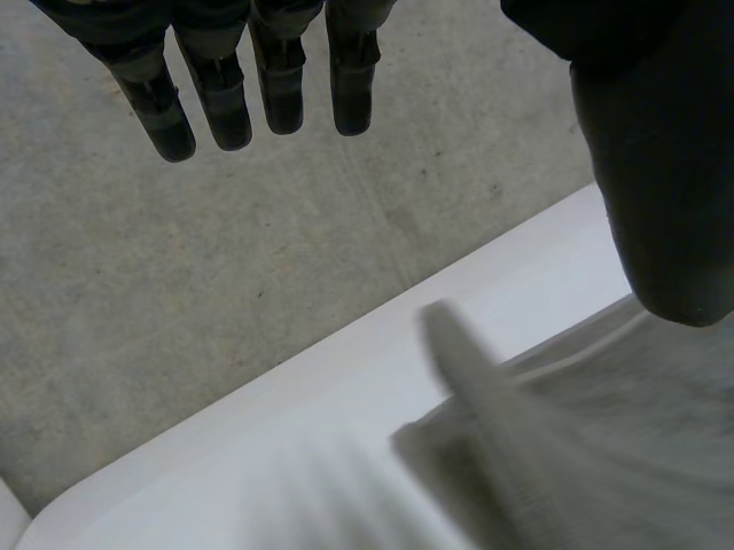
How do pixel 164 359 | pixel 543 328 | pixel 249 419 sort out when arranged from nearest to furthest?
1. pixel 543 328
2. pixel 249 419
3. pixel 164 359

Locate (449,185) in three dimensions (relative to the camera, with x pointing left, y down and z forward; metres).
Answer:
(-0.129, -0.150, 0.721)

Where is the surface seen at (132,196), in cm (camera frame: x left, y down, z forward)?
(29.3, -10.3, 55.6)

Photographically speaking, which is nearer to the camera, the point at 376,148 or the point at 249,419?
the point at 249,419

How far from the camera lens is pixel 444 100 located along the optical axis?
70.8 cm

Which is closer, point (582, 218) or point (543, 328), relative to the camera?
point (543, 328)

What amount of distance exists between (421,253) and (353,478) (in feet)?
1.46

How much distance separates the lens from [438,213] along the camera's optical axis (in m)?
0.72

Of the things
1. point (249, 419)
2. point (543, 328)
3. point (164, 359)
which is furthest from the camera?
point (164, 359)

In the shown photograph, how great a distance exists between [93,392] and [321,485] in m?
0.39

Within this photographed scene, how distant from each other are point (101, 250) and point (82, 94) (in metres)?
0.19

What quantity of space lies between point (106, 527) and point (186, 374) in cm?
21.3

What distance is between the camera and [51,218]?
526mm

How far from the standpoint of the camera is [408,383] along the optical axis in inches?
16.26

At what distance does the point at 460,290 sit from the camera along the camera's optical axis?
0.59 m

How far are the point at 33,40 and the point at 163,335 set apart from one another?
370mm

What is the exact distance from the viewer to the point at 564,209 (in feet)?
2.41

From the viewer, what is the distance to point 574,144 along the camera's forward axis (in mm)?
811

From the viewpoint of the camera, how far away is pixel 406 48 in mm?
679

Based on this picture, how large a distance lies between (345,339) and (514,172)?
41.5cm

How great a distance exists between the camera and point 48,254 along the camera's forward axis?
52.7 centimetres

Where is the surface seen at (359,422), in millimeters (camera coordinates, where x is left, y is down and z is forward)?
(7, 123, 384)

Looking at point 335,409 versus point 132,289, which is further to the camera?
point 132,289
